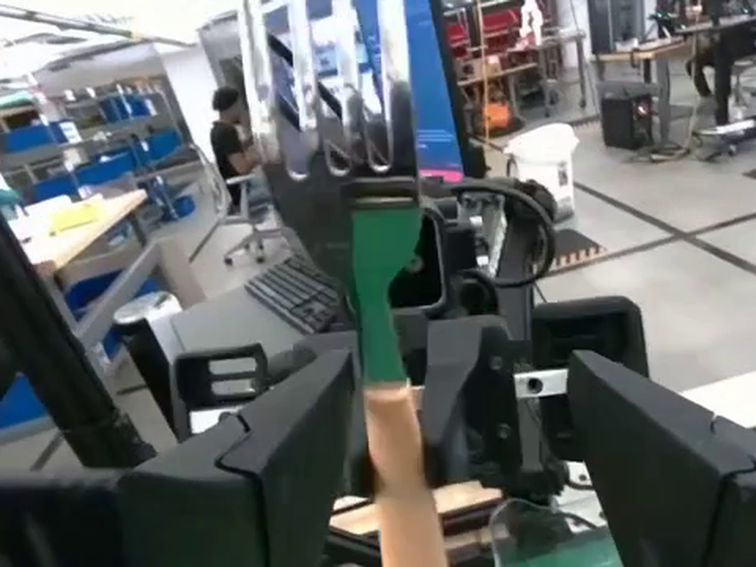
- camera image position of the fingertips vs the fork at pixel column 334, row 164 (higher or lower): Lower.
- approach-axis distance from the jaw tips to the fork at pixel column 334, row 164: 0.8 centimeters.
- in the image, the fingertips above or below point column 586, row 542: Above.
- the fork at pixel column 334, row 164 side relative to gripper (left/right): Left.
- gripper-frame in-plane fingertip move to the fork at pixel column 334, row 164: Left 2.6 centimeters, up 4.3 centimeters.
